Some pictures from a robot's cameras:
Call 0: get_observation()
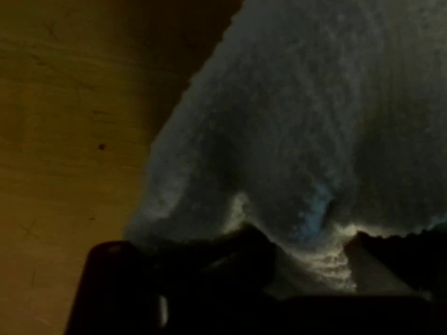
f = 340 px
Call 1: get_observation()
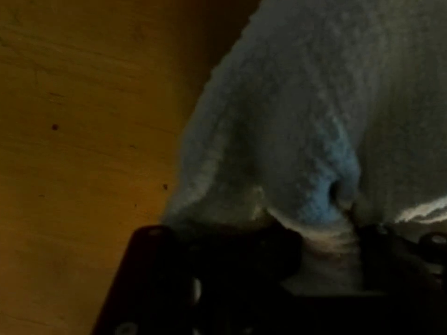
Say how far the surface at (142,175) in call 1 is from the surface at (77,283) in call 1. Best guess: 0.11 m.
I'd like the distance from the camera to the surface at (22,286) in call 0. It's roughly 0.27 m from the lens.
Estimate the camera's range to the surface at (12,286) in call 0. 0.27 m from the camera.
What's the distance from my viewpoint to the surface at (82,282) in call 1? 0.29 m or so.
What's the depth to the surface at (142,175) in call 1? It's 0.27 m away.
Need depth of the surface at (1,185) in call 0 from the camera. The camera is 0.25 m from the surface at (1,185) in call 0.
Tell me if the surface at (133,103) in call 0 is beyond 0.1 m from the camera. Yes.
